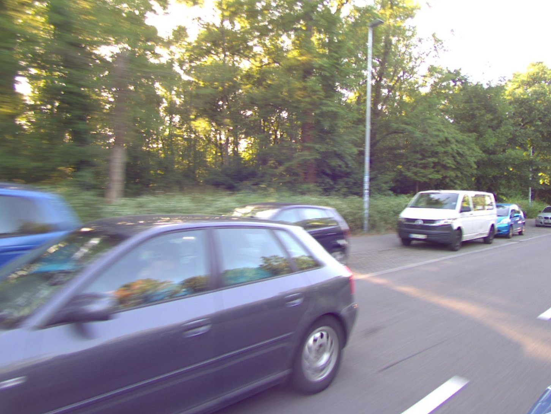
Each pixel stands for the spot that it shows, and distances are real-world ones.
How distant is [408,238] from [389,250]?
2.07 meters

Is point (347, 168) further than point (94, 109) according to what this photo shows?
Yes

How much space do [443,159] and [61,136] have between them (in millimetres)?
20007

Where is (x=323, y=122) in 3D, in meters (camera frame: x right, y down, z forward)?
(2.11, -3.61, 16.78)

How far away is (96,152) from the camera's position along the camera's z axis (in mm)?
11706

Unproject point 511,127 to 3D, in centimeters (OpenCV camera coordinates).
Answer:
(1625, -526, 2683)

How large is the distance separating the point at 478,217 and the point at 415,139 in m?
9.15

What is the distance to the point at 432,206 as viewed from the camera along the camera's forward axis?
12.9m

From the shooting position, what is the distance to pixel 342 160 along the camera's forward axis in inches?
706

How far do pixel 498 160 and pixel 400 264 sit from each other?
69.1 feet

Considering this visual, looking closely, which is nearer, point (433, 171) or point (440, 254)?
point (440, 254)

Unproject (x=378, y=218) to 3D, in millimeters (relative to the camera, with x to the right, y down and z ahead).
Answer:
(4447, 451, 16652)

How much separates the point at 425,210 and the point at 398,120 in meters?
13.7

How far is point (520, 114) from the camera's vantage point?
99.7ft

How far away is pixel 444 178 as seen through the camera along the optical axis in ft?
80.0

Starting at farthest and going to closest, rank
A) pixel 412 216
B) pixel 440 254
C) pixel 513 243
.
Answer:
pixel 513 243 > pixel 412 216 > pixel 440 254

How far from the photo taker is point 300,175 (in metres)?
18.7

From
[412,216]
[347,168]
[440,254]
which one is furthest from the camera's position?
[347,168]

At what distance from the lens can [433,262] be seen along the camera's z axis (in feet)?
32.2

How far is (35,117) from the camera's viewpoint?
33.9 feet

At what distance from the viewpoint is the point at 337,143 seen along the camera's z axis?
719 inches

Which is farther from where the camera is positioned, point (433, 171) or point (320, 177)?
point (433, 171)

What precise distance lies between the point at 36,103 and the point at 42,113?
3.48 ft
